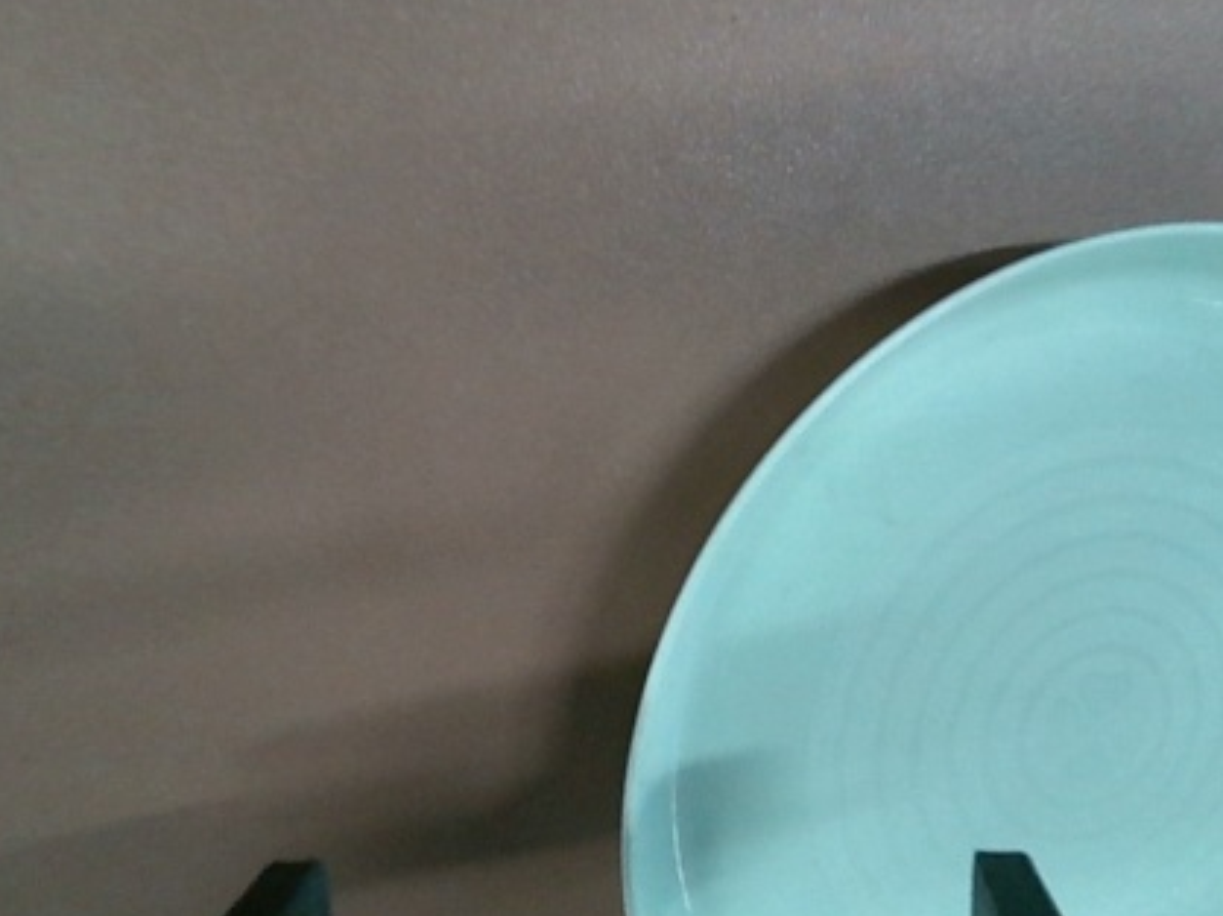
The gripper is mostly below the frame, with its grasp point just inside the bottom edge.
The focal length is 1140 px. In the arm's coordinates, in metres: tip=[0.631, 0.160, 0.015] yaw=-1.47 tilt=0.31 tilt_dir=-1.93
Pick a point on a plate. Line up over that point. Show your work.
Plate: pixel (1095, 703)
Spot straight below the gripper: (641, 849)
Offset right in the picture ≈ 0.087 m
Offset up in the picture ≈ 0.005 m
Picture right, in the arm's axes = (cos(yaw), sin(yaw)) = (cos(-1.47), sin(-1.47)) = (0.101, -0.995)
Picture up, in the arm's axes = (-sin(yaw), cos(yaw)) = (0.995, 0.101)
Move = offset right × picture right + offset up × picture up = 0.087 × (0.101, -0.995) + 0.005 × (0.995, 0.101) = (0.014, -0.086) m
New position = tip + move = (0.631, 0.160) + (0.014, -0.086) = (0.645, 0.074) m
Distance to move = √(0.014² + (-0.086)²) = 0.087 m
Lined up already (within 0.02 m)? 0.087 ≥ 0.02, so no
